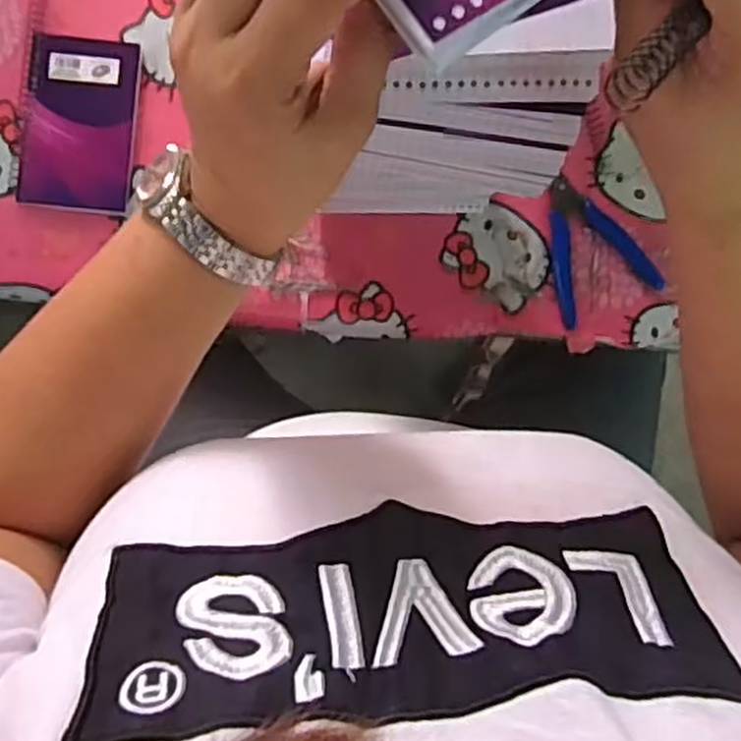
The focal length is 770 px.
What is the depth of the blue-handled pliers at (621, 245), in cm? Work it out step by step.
Opposite edges: (559, 175), (572, 330)
Real size parallel to the image plane ~ 12.2 cm
Size in pixels = sqrt((572 - 559)**2 + (330 - 175)**2) = 156 px
Distance from the camera = focal length * real size / size in pixels = 770 * 12.2 / 156 = 60.2 cm
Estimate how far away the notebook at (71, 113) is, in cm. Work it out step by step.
Opposite edges: (88, 38), (68, 208)
Real size parallel to the image plane ~ 12.9 cm
Size in pixels = sqrt((88 - 68)**2 + (208 - 38)**2) = 171 px
Distance from the camera = focal length * real size / size in pixels = 770 * 12.9 / 171 = 58.1 cm
